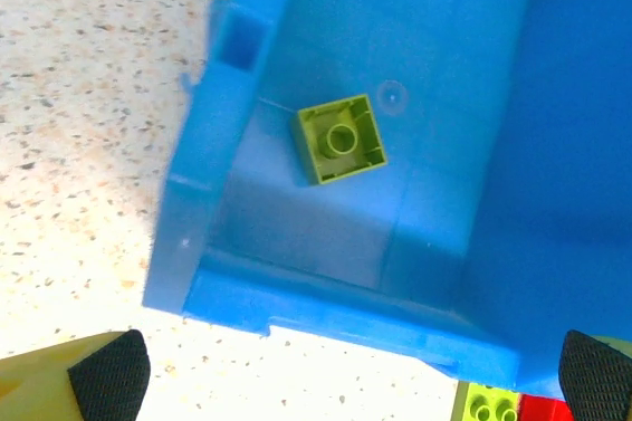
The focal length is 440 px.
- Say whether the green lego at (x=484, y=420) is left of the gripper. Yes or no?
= No.
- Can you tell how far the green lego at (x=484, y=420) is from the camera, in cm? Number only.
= 21.6
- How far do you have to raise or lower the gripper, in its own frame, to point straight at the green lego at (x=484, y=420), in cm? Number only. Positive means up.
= -12.5
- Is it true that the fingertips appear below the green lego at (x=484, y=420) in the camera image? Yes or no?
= No.
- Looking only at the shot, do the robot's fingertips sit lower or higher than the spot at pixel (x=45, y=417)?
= Higher.
